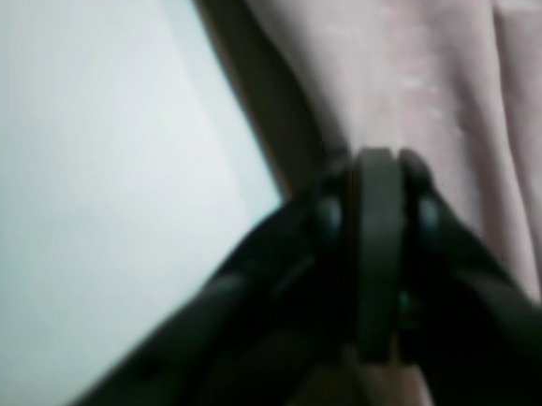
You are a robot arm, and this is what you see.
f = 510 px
Q: Distance from camera to the spot at pixel (38, 154): does it exceed 6cm? Yes or no?
A: yes
Q: If I drew a straight line from the spot at pixel (181, 79) to the spot at pixel (212, 131), how long would it be?
A: 1.7cm
Q: Between the spot at pixel (38, 154) and the spot at pixel (185, 256), what's the distance?
A: 4.5cm
